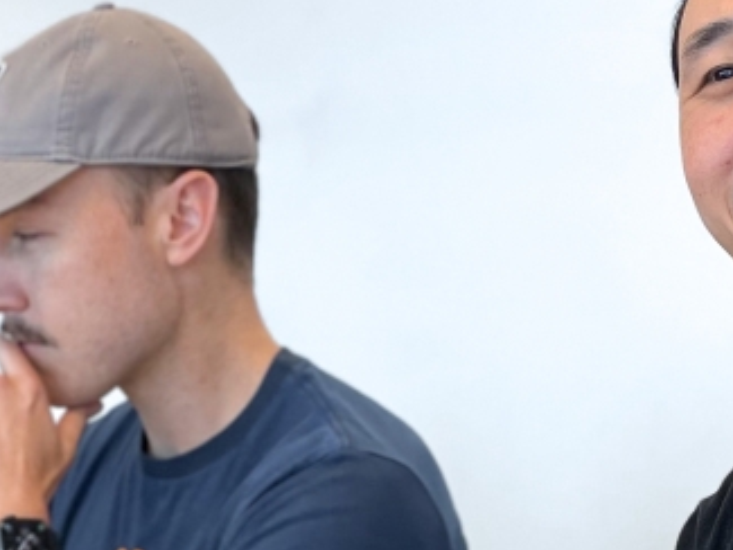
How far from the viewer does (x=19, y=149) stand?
199 cm

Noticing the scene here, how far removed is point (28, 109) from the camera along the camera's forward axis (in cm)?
200

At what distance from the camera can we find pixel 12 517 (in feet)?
5.95

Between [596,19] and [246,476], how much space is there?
1024 millimetres

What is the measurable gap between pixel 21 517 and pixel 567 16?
1.20 m

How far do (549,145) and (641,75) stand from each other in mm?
164

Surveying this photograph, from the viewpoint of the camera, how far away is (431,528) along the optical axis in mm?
1827

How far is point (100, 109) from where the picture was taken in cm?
199

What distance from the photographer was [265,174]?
10.3ft

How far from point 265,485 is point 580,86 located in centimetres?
105

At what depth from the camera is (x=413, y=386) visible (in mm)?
2931

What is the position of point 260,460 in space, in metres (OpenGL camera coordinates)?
(-0.09, -0.16, -1.91)

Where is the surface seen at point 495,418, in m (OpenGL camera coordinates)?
(0.16, -0.18, -2.82)

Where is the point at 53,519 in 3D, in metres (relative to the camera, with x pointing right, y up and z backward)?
(-0.31, -0.24, -2.19)

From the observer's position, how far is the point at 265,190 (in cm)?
315

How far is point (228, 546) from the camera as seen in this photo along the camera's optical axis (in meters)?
1.82
